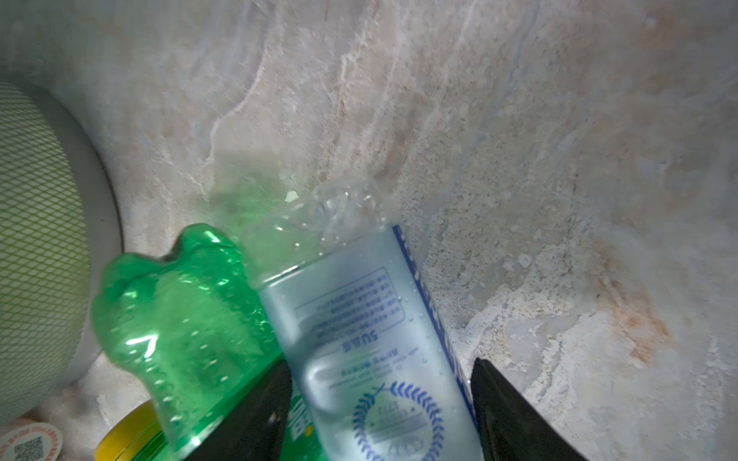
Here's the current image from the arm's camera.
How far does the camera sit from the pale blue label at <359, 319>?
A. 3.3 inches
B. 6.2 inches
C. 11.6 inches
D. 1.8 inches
A
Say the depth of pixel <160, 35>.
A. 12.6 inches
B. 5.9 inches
B
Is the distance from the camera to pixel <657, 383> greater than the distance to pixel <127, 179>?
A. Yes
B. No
B
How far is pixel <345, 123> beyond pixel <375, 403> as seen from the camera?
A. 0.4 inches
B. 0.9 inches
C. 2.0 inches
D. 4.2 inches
C
